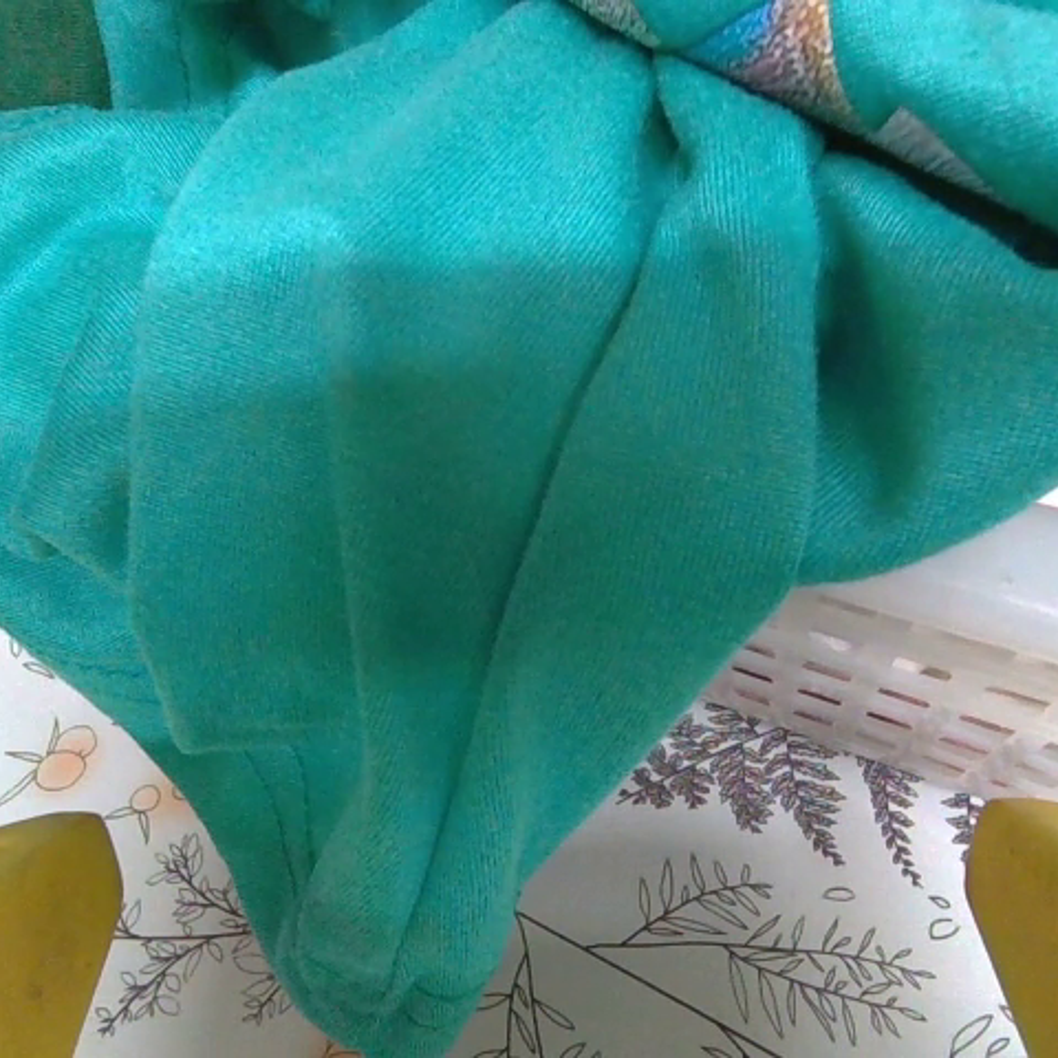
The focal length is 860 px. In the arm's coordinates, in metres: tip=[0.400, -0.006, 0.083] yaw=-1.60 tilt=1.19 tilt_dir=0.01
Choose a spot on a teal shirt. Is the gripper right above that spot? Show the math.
Teal shirt: pixel (386, 406)
Where the gripper would land: (539, 844)
Error right in the image ≈ -0.008 m
Error up in the image ≈ 0.021 m
Image right, in the arm's axes = (cos(yaw), sin(yaw)) = (cos(-1.60), sin(-1.60)) = (-0.029, -1.000)
Image up, in the arm's axes = (-sin(yaw), cos(yaw)) = (1.000, -0.029)
Move = error right × image right + error up × image up = -0.008 × (-0.029, -1.000) + 0.021 × (1.000, -0.029) = (0.021, 0.007) m
Goal = tip + move = (0.400, -0.006) + (0.021, 0.007) = (0.421, 0.001) m
Length of the move = √(0.021² + 0.007²) = 0.022 m
Lined up (within 0.02 m)? 0.022 ≥ 0.02, so no
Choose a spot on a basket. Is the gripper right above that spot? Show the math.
Basket: pixel (944, 666)
Where the gripper would land: (539, 844)
Error right in the image ≈ 0.056 m
Error up in the image ≈ 0.030 m
Image right, in the arm's axes = (cos(yaw), sin(yaw)) = (cos(-1.60), sin(-1.60)) = (-0.029, -1.000)
Image up, in the arm's axes = (-sin(yaw), cos(yaw)) = (1.000, -0.029)
Move = error right × image right + error up × image up = 0.056 × (-0.029, -1.000) + 0.030 × (1.000, -0.029) = (0.028, -0.057) m
Goal = tip + move = (0.400, -0.006) + (0.028, -0.057) = (0.428, -0.063) m
Length of the move = √(0.028² + (-0.057)²) = 0.064 m
Lined up (within 0.02 m)? 0.064 ≥ 0.02, so no
